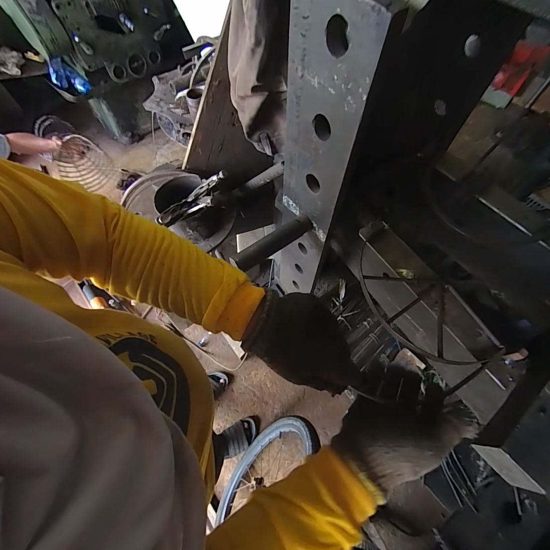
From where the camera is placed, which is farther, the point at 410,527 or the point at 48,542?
the point at 410,527

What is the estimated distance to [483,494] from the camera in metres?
0.751

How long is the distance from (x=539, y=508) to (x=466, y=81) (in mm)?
1030

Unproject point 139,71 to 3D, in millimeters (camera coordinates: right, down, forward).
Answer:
(-805, -1212, 1676)

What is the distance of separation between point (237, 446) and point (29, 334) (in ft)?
3.769

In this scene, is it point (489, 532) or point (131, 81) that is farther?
point (131, 81)

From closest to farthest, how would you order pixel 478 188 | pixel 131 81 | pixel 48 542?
pixel 48 542
pixel 478 188
pixel 131 81

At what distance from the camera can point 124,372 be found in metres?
0.198

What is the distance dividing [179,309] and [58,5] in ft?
5.920

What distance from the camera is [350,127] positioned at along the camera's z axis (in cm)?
31.2

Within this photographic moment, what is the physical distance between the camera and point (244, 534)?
0.268 metres

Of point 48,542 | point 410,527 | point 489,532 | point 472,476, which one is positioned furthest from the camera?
point 410,527

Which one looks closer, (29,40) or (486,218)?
(486,218)

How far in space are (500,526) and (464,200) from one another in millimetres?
830

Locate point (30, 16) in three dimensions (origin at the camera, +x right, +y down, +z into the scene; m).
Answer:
(-1.077, -1.139, 1.242)

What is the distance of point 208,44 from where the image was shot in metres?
0.799

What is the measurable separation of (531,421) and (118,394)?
0.392 metres

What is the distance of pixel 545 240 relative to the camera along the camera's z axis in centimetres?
44.0

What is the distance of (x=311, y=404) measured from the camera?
1.192 meters

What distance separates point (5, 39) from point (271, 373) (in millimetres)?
2374

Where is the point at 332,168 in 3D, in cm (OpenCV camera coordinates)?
(7.6, -14.0, 37.0)

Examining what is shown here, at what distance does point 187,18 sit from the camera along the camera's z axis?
969mm

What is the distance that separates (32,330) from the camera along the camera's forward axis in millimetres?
163
